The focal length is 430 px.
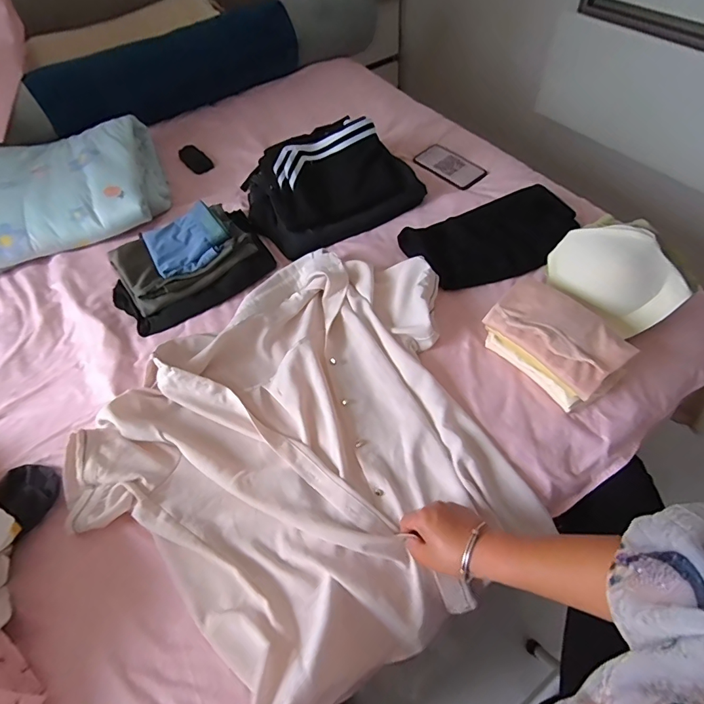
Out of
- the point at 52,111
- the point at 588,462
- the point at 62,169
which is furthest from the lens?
the point at 52,111

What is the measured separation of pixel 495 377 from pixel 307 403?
0.290 metres

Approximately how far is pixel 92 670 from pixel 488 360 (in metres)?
0.651

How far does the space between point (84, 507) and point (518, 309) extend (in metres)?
0.668

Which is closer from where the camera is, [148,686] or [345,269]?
[148,686]

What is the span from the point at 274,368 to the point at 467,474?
1.098 ft

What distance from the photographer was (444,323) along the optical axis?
2.350 ft

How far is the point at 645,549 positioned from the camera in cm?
35.5

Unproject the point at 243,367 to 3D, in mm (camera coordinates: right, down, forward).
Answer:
(-173, 25, 684)

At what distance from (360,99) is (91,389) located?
97.1 centimetres

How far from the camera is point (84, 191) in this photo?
0.872 meters

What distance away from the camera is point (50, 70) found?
1.040 m

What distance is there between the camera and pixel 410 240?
79.6 cm

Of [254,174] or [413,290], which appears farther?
[254,174]

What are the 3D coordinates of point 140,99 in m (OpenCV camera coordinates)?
(-0.576, -0.687, 1.168)

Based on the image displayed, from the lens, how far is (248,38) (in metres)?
1.197

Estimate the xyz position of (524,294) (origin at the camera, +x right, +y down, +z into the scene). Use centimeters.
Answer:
(26.7, -8.9, 66.3)

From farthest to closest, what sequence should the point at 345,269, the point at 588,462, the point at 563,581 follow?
the point at 345,269 → the point at 588,462 → the point at 563,581

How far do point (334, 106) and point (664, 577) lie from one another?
3.970 feet

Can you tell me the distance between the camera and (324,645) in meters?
0.448

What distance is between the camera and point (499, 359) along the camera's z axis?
67.9 centimetres

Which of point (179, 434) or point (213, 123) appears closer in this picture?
point (179, 434)

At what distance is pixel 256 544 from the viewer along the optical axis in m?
0.544
